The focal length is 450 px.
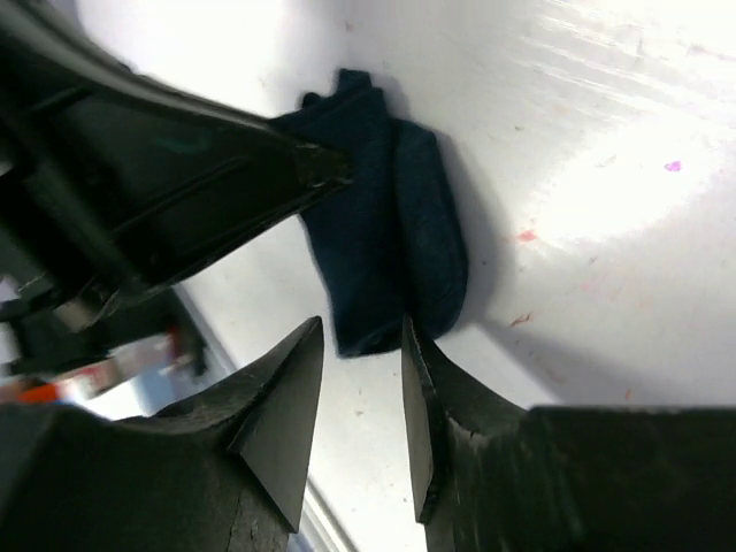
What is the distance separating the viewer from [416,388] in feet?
0.340

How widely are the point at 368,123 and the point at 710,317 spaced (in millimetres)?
111

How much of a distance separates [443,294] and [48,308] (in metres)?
0.119

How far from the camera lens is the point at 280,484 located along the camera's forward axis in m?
0.094

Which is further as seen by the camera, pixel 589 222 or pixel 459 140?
pixel 459 140

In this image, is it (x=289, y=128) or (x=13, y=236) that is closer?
(x=13, y=236)

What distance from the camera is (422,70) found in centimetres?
14.4

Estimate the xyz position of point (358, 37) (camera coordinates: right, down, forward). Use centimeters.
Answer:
(-0.7, -8.6, 16.4)

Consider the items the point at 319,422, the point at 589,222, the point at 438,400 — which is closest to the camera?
the point at 438,400

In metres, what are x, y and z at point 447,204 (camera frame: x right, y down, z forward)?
(0.022, -0.022, 0.144)

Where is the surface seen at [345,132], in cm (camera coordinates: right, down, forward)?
(-1.1, -4.8, 15.3)

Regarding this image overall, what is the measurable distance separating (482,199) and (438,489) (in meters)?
0.092

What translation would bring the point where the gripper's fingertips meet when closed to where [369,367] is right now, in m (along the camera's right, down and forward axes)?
(0.002, 0.027, 0.070)

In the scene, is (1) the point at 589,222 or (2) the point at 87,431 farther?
(1) the point at 589,222

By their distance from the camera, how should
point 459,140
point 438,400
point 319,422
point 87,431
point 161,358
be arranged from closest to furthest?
point 87,431
point 438,400
point 459,140
point 319,422
point 161,358

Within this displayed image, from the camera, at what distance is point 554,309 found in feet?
0.421

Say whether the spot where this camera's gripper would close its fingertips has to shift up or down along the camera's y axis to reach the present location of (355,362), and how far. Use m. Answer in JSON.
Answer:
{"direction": "down", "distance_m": 0.027}

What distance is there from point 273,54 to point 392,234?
12.1 cm

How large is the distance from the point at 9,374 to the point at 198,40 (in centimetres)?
33.4

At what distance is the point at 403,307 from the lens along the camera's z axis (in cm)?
15.7

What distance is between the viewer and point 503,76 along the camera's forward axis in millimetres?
122

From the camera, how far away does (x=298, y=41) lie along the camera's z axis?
0.638ft

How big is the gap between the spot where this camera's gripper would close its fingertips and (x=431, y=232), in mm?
39

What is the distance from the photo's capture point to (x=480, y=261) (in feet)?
0.479

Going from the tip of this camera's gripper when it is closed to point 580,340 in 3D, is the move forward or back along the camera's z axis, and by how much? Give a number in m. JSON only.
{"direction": "back", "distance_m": 0.025}

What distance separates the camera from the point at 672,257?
0.100 meters
